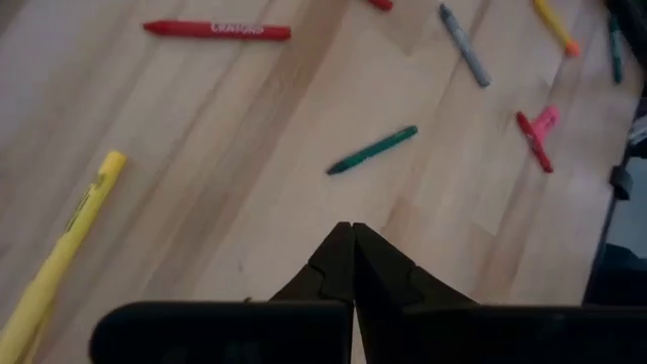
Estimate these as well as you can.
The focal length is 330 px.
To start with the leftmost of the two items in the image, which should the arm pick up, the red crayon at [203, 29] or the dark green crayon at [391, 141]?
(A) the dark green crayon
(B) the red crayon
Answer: (B)
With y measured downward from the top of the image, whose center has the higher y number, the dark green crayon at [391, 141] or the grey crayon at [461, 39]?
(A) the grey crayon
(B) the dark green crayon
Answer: (B)
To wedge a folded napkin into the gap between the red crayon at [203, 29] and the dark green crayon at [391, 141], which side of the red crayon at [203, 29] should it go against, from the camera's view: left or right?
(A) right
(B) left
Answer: (A)
